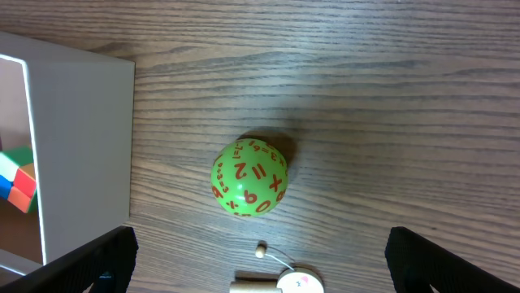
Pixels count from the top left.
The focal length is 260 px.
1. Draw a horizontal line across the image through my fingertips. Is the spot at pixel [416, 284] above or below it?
Below.
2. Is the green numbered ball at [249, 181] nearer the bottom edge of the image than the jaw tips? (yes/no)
No.
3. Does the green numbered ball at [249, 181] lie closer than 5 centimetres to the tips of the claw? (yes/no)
No.
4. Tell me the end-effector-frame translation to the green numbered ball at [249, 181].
Left 0.6 centimetres, down 3.4 centimetres, forward 9.4 centimetres.
